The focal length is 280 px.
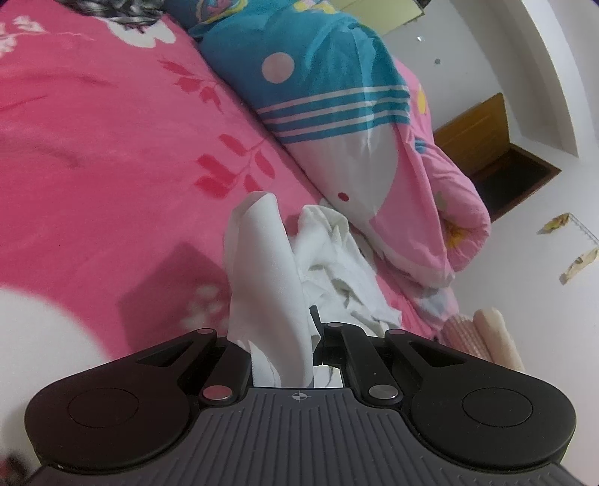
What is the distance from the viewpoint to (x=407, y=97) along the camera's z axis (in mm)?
397

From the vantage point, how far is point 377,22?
149.7 cm

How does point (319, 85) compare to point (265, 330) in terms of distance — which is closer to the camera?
point (265, 330)

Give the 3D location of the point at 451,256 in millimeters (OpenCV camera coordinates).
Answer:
(384, 25, 642)

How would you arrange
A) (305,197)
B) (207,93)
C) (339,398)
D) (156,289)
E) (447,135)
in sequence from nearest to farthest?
1. (339,398)
2. (156,289)
3. (207,93)
4. (305,197)
5. (447,135)

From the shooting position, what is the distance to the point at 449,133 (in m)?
2.02

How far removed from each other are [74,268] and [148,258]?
1.91 inches

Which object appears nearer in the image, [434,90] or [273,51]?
[273,51]

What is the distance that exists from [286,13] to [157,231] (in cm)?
47.8

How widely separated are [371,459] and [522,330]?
171.1 centimetres

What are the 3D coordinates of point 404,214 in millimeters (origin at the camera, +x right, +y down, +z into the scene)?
(188, -59, 486)

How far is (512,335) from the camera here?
1183 millimetres

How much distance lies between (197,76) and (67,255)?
0.39 meters

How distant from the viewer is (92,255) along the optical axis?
114 mm

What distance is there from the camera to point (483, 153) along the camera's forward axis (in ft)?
7.10

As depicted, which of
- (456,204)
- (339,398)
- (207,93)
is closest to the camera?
(339,398)

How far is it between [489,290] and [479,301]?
0.10 meters

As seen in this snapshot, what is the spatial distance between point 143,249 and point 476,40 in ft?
9.86

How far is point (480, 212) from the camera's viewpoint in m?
0.58

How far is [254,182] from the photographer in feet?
1.09

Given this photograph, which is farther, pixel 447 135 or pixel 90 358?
pixel 447 135

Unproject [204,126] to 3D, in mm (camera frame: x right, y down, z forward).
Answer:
(-115, -145, 301)

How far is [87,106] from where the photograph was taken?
0.480ft
